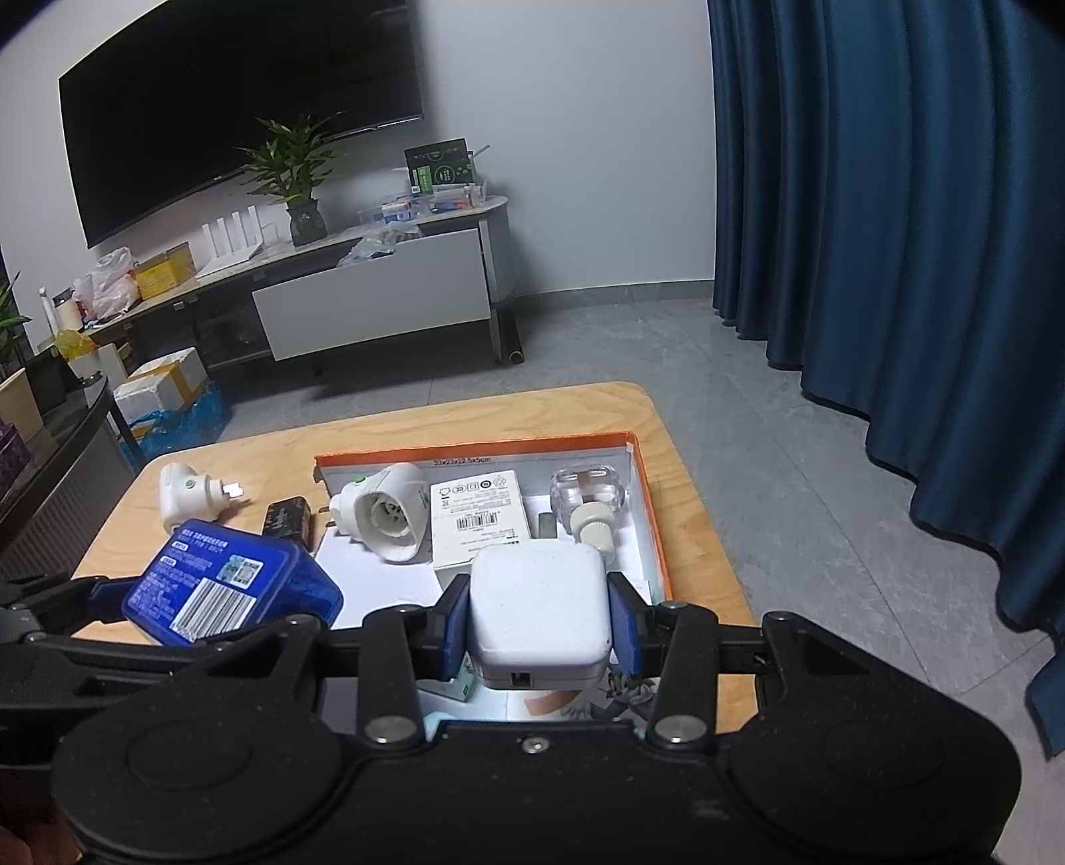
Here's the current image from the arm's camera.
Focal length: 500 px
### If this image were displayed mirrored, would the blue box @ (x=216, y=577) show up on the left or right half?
right

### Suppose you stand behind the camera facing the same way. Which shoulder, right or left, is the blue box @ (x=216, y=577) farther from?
right

